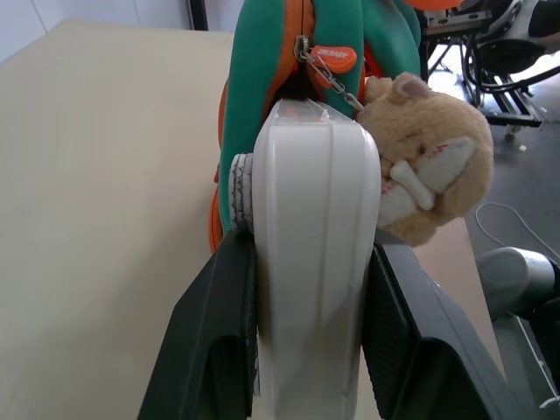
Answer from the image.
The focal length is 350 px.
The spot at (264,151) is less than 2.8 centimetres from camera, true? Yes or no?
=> no
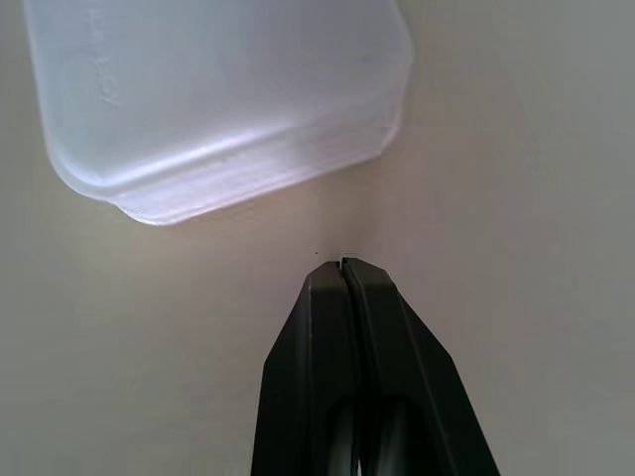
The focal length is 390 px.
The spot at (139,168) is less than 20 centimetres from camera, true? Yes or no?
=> yes
